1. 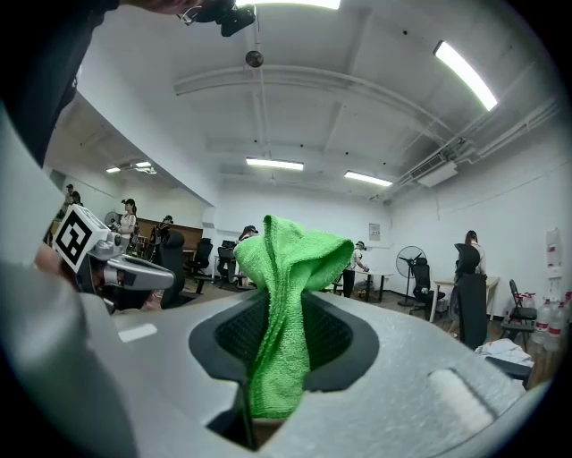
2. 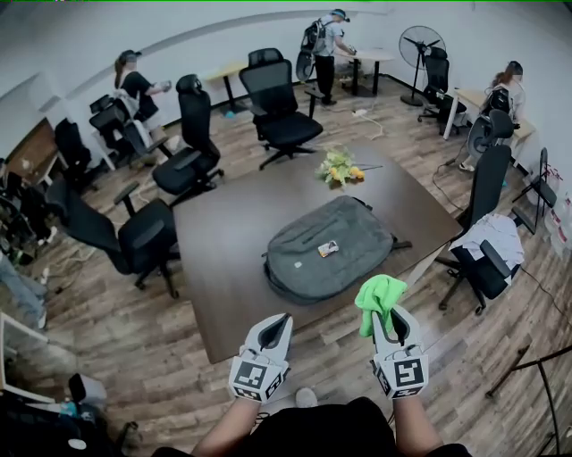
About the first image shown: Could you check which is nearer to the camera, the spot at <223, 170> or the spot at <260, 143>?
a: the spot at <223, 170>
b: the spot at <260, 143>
b

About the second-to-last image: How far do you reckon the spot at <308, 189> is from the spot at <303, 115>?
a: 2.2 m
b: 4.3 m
a

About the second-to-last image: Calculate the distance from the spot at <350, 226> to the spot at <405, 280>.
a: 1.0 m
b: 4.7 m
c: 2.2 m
c

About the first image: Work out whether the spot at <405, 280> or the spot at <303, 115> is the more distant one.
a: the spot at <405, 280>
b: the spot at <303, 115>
a

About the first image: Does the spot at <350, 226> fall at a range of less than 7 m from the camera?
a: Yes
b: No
a

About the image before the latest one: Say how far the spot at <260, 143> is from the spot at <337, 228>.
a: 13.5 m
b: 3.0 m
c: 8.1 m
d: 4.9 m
b

